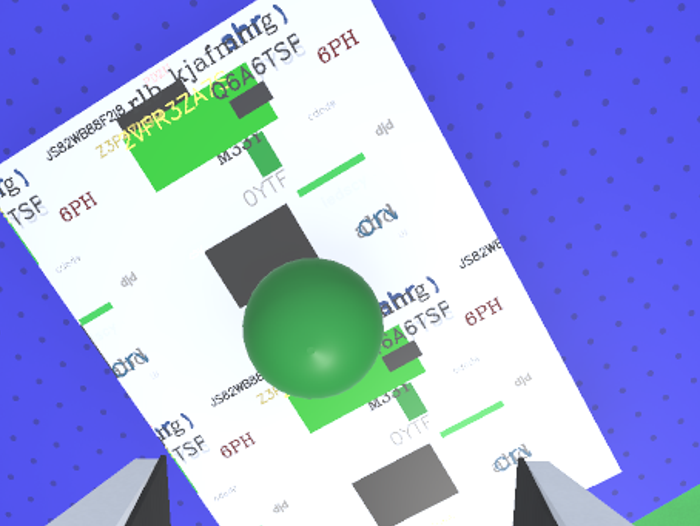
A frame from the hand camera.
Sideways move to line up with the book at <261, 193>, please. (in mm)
left: 26 mm

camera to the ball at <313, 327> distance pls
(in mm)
approximately 204 mm

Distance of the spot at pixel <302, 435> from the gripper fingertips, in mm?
approximately 121 mm

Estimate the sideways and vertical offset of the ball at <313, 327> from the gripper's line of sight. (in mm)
left: 8 mm, up: 11 mm

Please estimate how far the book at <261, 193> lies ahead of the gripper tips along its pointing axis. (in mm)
approximately 114 mm

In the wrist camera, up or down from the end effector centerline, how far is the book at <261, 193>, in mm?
up: 43 mm

